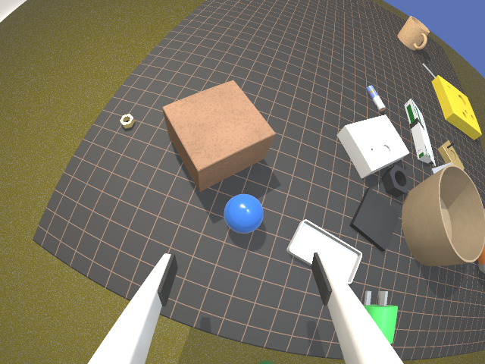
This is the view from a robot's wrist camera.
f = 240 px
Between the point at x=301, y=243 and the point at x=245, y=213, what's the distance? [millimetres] 82
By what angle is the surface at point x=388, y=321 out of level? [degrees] 2
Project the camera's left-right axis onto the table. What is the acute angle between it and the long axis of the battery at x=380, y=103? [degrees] 76
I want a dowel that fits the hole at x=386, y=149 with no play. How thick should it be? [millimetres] 14
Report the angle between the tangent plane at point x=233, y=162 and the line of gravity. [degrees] 0
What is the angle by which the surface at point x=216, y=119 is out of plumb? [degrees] 90
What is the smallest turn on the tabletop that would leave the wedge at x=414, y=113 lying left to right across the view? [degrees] 81
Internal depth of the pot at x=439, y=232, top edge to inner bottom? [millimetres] 69
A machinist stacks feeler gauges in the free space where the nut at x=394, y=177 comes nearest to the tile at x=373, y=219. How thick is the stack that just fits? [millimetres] 19
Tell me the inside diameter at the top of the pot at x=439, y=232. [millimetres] 133
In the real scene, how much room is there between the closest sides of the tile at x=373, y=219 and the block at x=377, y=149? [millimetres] 16
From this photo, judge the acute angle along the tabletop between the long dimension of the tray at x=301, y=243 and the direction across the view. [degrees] 30
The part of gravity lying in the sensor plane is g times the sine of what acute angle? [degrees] 23
